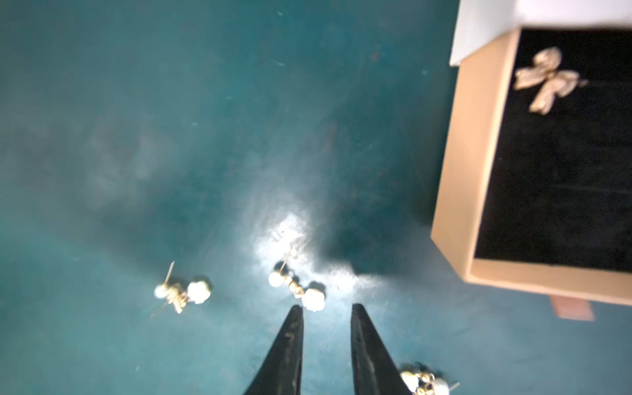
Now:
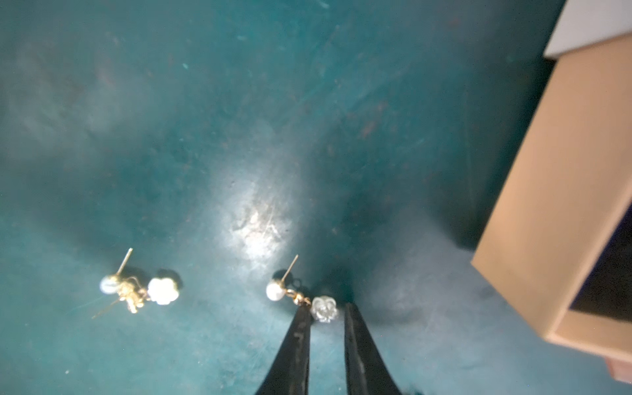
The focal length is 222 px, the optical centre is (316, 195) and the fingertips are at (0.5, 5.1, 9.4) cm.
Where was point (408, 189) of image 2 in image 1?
[369, 184]
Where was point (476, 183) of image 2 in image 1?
[422, 171]
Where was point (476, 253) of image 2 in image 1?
[432, 228]
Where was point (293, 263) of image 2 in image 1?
[291, 257]
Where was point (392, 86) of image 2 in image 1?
[339, 109]
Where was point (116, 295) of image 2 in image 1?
[165, 299]
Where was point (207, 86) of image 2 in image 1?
[211, 135]
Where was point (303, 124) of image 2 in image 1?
[281, 150]
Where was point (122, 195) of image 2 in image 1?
[163, 222]
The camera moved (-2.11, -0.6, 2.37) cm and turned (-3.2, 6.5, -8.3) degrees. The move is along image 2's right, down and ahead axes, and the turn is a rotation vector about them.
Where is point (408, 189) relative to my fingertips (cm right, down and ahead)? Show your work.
In image 1: (369, 184)
Lens distortion: small
With the camera's turn undone = (369, 184) rotated by (3.2, -6.5, 8.3) degrees = (345, 178)
Disparity in x = 345 − 408 = -63 px
Pixels from centre = 345 − 316 = 29 px
Depth = (focal length × move right − pixels from centre × move ahead) / disparity = (222 × (-2.11) − 29 × 2.37) / (-63) = (-468.42 − 68.73) / (-63) = -537.15 / (-63) = 8.5 cm
Right of the camera = (x − centre x) × depth / focal length = (408 − 316) × 8.5 / 222 = 3.5 cm
Down from the camera = (y − centre y) × depth / focal length = (189 − 195) × 8.5 / 222 = -0.2 cm
Offset = (right, down, depth) − fingertips = (3.5, -0.2, 8.5) − (0.5, 5.1, 9.4) = (3.0, -5.3, -0.9) cm
Between the fingers? no
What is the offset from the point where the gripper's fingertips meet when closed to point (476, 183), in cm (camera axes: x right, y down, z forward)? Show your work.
In image 1: (422, 171)
Lens distortion: small
With the camera's turn undone = (422, 171) rotated by (3.2, -6.5, 8.3) degrees = (396, 173)
Disparity in x = 396 − 476 = -80 px
Pixels from centre = 396 − 316 = 80 px
Depth = (focal length × move right − pixels from centre × move ahead) / disparity = (222 × (-2.11) − 80 × 2.37) / (-80) = (-468.42 − 189.6) / (-80) = -658.02 / (-80) = 8.2 cm
Right of the camera = (x − centre x) × depth / focal length = (476 − 316) × 8.2 / 222 = 5.9 cm
Down from the camera = (y − centre y) × depth / focal length = (183 − 195) × 8.2 / 222 = -0.4 cm
Offset = (right, down, depth) − fingertips = (5.9, -0.4, 8.2) − (0.5, 5.1, 9.4) = (5.4, -5.5, -1.2) cm
Between the fingers? no
